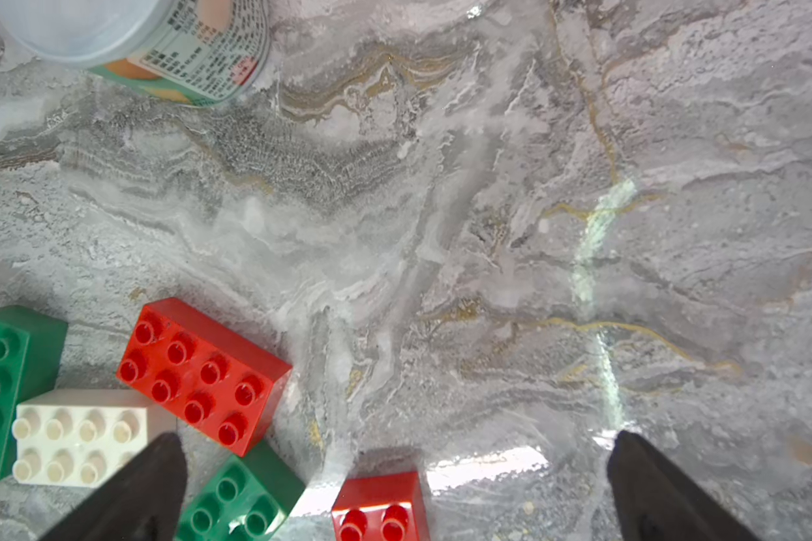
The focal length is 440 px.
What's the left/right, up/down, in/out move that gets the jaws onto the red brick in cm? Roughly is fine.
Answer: Left: 1 centimetre; down: 9 centimetres; forward: 3 centimetres
